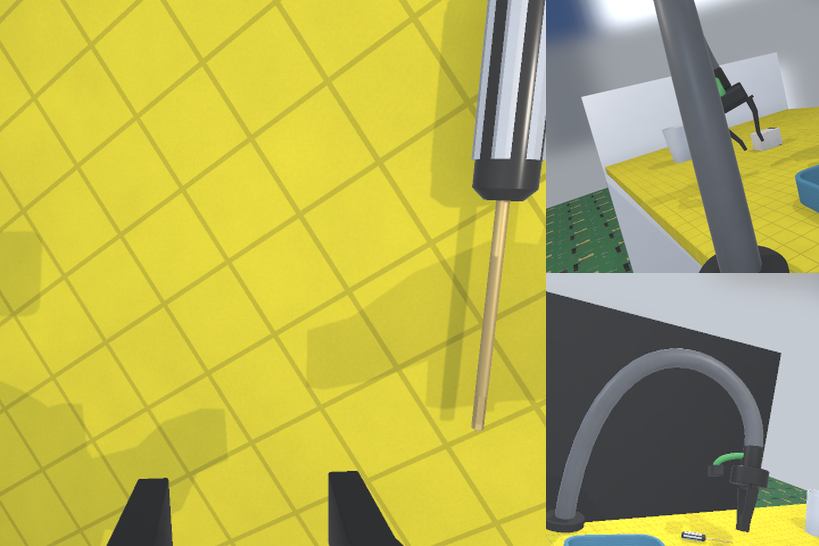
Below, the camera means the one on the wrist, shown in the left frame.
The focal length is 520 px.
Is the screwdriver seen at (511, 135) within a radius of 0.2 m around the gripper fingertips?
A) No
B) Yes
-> B
